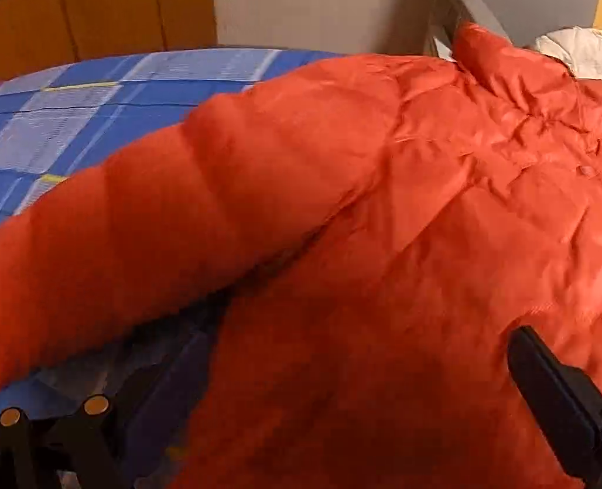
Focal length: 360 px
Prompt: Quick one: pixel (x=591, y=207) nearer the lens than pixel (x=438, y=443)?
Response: no

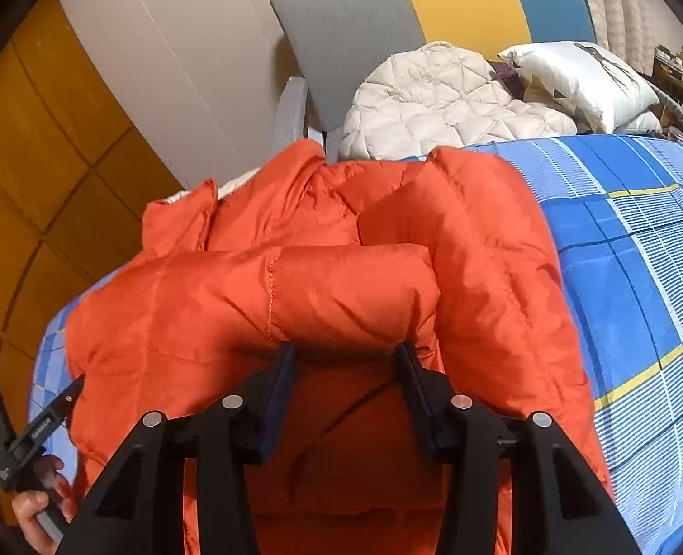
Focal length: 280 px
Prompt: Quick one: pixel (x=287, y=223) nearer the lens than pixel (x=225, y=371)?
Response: no

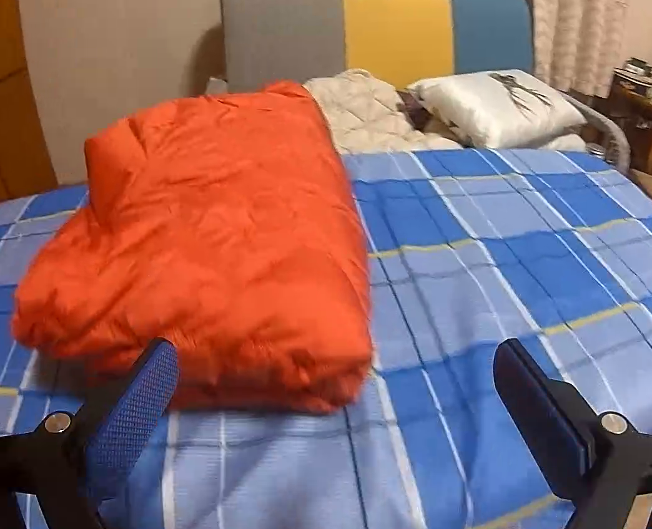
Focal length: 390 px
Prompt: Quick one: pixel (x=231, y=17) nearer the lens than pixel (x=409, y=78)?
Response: yes

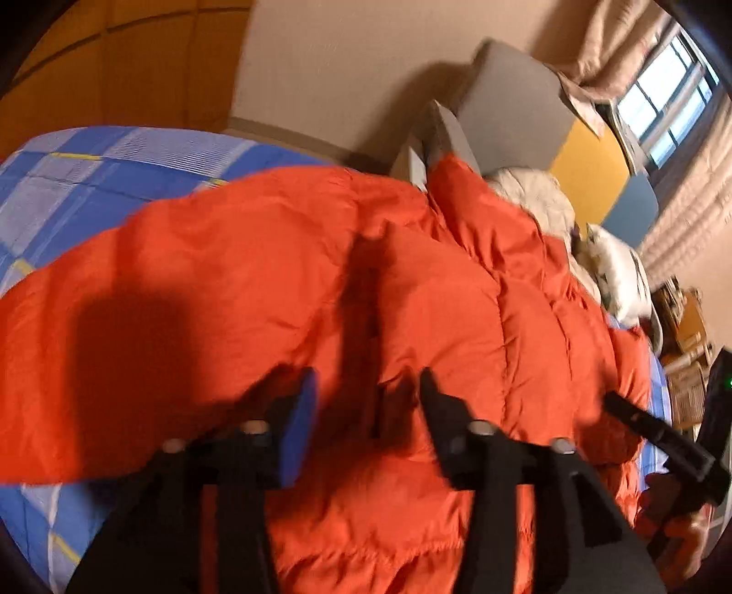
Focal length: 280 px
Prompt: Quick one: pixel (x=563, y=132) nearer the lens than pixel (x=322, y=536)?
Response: no

